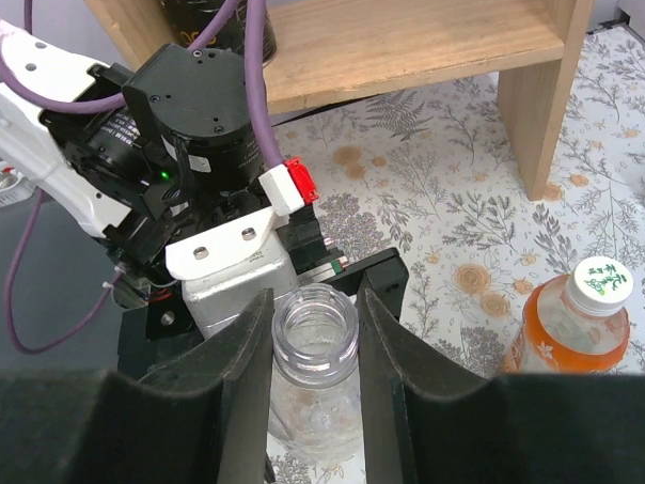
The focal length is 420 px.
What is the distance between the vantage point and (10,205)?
32.20 inches

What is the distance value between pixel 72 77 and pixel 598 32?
2.526 feet

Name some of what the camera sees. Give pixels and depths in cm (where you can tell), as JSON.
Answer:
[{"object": "orange bottle", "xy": [567, 331], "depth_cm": 25.7}, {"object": "wooden shelf", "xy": [429, 37], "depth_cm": 41.1}, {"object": "clear bottle", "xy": [315, 342]}]

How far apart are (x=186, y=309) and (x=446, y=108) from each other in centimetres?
49.4

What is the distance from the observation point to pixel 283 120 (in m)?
0.773

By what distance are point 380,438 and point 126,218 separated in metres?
0.464

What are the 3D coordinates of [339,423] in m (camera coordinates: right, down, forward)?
(0.007, 0.075, 0.172)

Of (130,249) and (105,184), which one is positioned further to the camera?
(130,249)

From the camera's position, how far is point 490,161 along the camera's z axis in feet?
1.898

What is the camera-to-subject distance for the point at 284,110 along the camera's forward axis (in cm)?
42.3

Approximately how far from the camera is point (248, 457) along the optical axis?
8.2 cm

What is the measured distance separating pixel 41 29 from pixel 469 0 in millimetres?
575

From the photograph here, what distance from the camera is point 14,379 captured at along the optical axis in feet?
0.112

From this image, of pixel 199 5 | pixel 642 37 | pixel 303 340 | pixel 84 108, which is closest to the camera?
pixel 303 340

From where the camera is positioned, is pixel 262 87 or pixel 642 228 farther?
pixel 642 228

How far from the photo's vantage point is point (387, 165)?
0.623 metres

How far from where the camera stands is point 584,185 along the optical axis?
1.709ft

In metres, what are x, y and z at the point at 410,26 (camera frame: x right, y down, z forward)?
(0.091, -0.222, 0.431)
